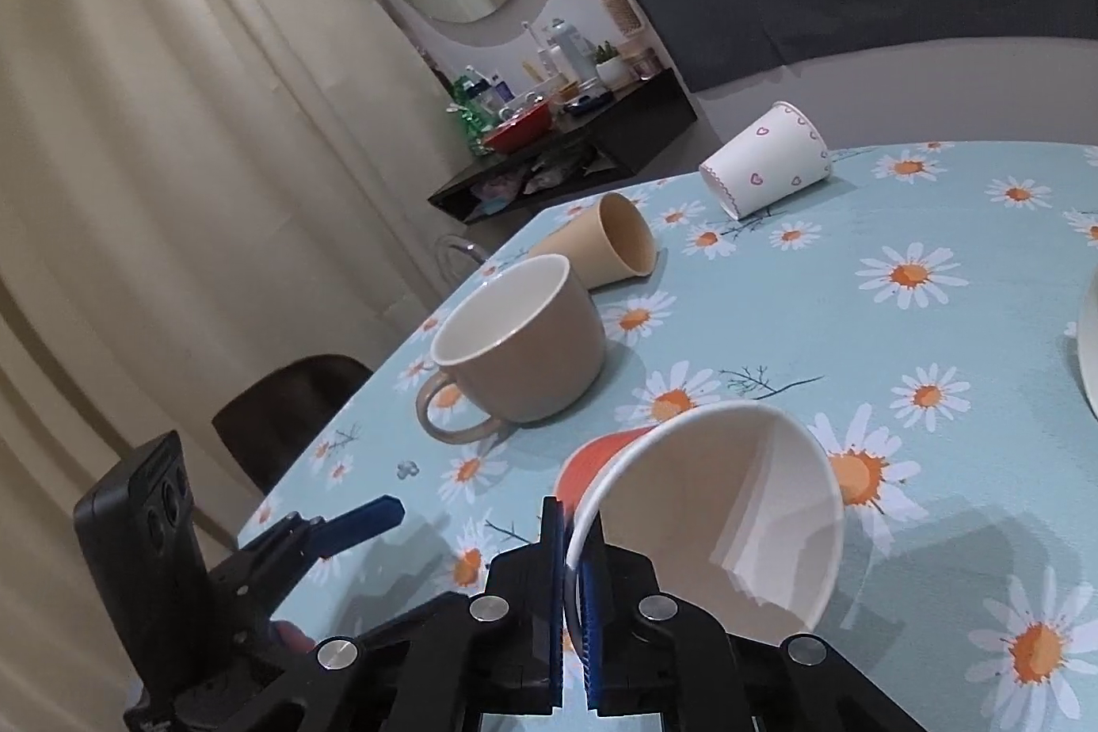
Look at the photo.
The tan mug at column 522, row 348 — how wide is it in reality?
11.2 cm
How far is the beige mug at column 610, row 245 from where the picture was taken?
32.8 cm
